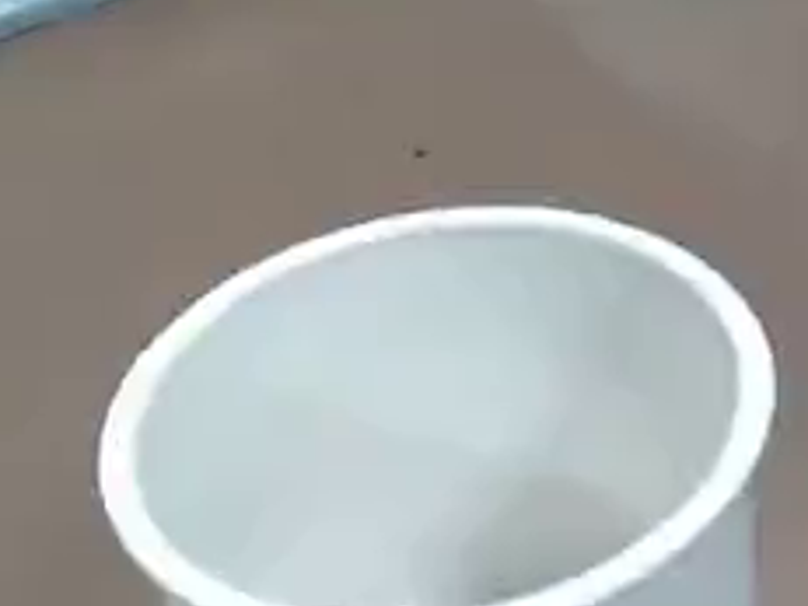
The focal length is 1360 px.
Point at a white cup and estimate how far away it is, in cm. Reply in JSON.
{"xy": [445, 446], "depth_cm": 24.5}
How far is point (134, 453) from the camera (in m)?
0.19
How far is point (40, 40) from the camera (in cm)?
54.1
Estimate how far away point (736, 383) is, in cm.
18.5
